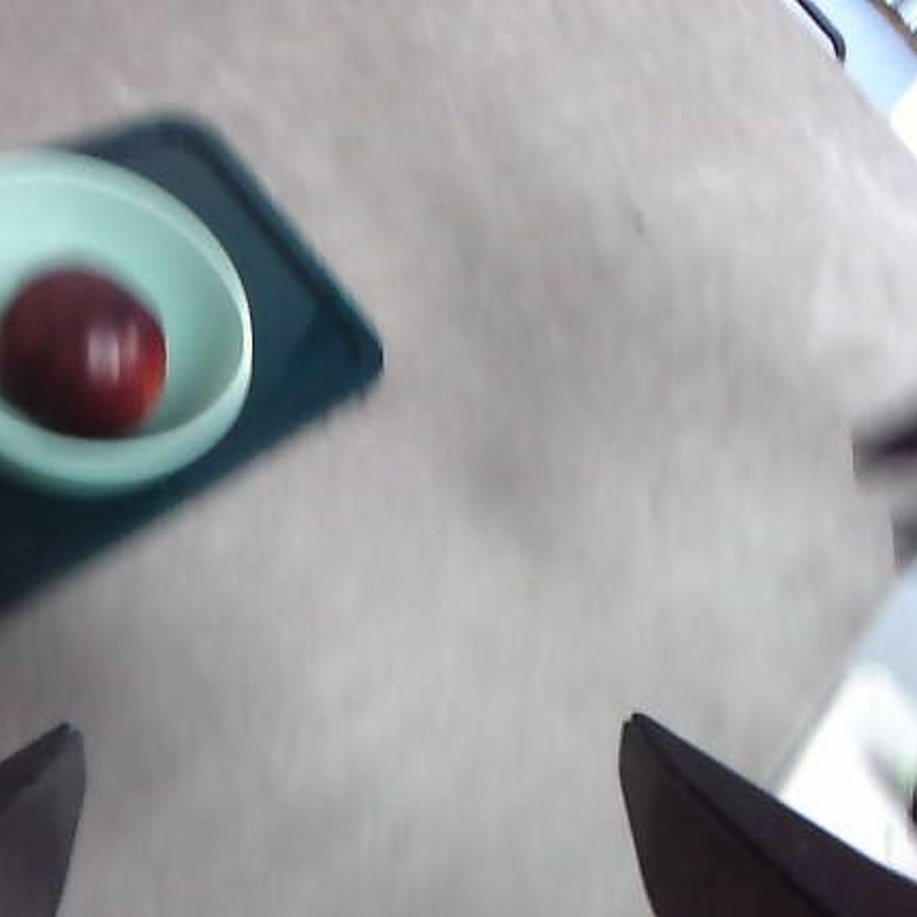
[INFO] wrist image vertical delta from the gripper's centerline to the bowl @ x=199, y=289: Up by 2cm
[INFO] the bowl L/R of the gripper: Left
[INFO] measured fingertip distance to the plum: 25cm
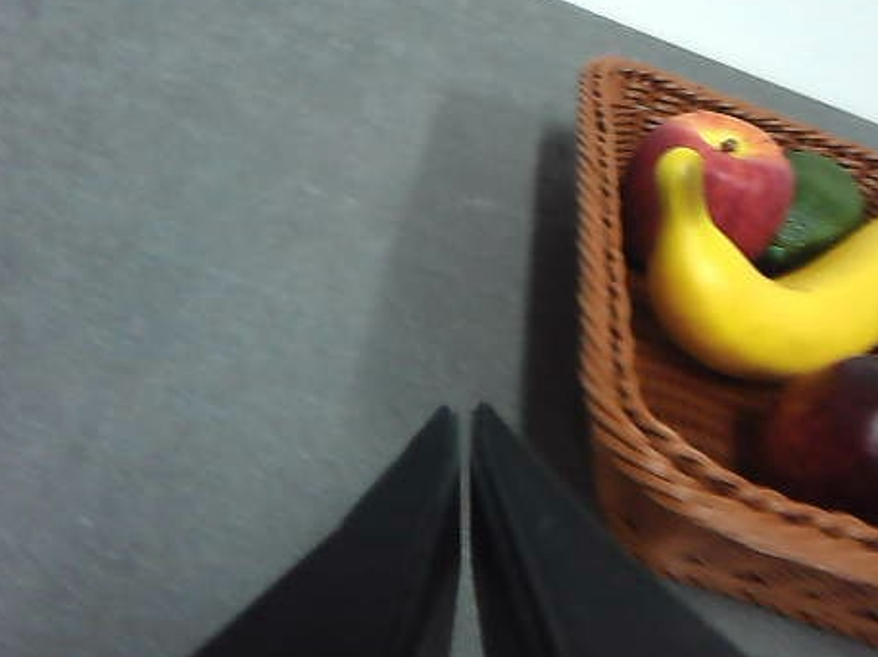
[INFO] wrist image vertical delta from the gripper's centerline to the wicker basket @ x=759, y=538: Down by 8cm
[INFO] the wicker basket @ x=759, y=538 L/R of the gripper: Right
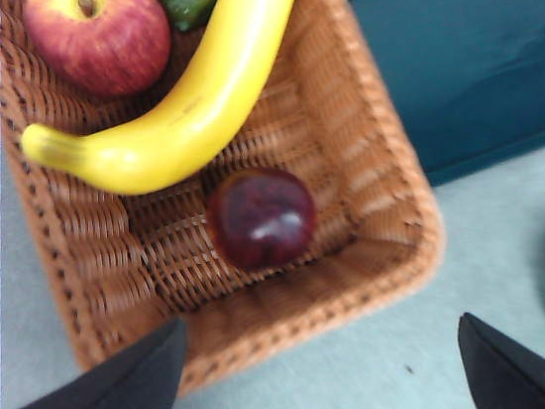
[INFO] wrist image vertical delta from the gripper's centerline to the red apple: Up by 8cm
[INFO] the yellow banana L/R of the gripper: Left
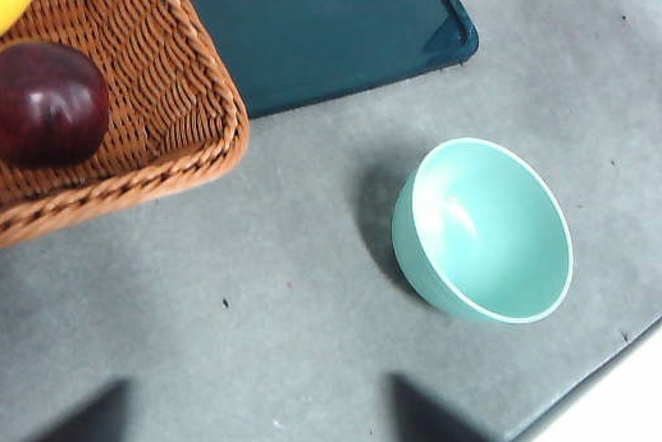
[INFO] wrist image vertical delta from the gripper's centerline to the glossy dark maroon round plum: Up by 4cm
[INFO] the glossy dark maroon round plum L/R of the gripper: Left
